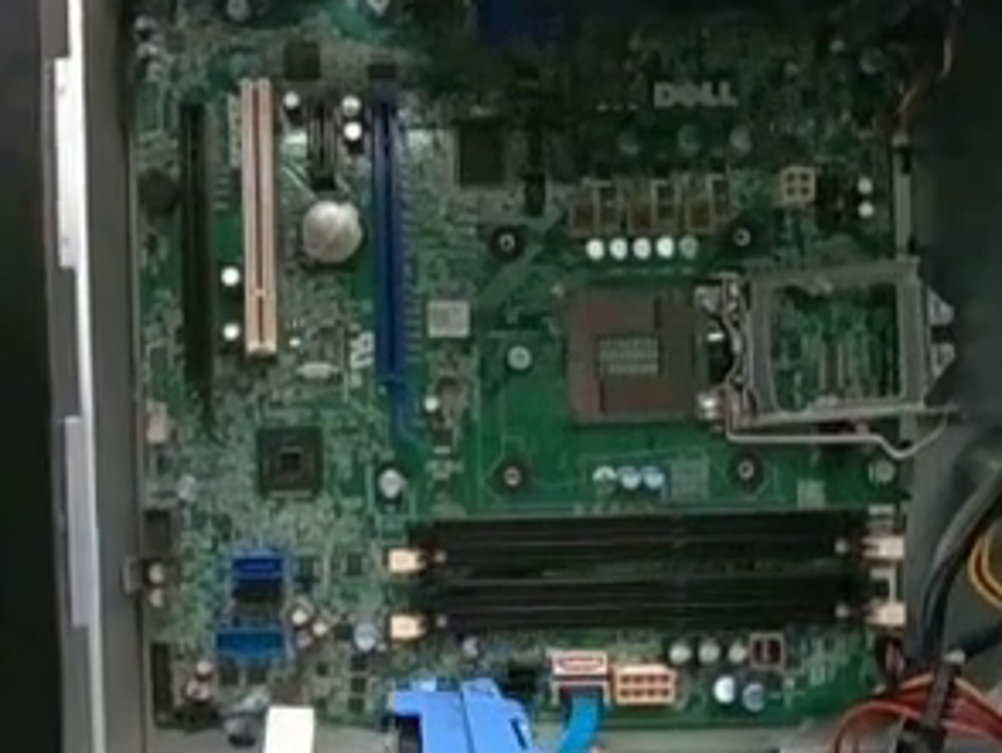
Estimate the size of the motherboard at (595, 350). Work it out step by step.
Physical size: about 24.7 cm
Endpoints: (141, 350), (928, 350)
Apparent size = 928 - 141 = 787 px
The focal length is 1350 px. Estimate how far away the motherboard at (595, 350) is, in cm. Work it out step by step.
Distance from the camera = focal length * physical size / apparent size = 1350 * 24.7 / 787 = 42.4 cm
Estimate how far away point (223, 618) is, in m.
0.44
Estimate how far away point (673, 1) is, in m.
0.38
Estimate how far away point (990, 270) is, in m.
0.38
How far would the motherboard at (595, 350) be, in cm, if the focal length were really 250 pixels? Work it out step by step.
Distance from the camera = focal length * physical size / apparent size = 250 * 24.7 / 787 = 7.8 cm
